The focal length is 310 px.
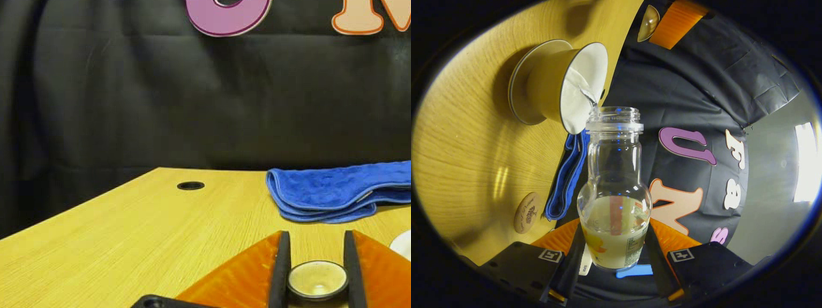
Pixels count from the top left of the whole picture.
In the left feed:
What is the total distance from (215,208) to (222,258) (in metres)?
0.160

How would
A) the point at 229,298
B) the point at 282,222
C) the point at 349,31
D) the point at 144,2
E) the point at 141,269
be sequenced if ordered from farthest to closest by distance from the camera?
the point at 144,2
the point at 349,31
the point at 282,222
the point at 141,269
the point at 229,298

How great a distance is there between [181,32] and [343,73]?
15.40 inches

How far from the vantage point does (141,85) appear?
708 millimetres

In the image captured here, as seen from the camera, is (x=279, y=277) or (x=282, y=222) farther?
(x=282, y=222)

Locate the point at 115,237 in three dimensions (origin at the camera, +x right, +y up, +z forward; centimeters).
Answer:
(-12.2, -12.0, 35.8)

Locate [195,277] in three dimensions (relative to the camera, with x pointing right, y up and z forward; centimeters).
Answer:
(-2.0, -13.2, 26.7)

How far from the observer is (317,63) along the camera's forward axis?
581 mm

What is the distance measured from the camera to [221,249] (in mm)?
324

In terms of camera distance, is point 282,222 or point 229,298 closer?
point 229,298

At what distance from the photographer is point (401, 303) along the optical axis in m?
0.075

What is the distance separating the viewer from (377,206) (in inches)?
15.37

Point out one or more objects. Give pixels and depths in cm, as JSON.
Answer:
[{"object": "folded blue towel", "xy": [366, 187], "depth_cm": 38.2}, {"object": "wooden table", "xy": [140, 238], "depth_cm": 35.7}]

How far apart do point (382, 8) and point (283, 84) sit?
11.97 inches

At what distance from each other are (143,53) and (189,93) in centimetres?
15.9

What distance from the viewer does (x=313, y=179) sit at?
50.1 cm

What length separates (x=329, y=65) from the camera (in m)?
0.572

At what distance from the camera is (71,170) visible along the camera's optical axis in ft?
2.427
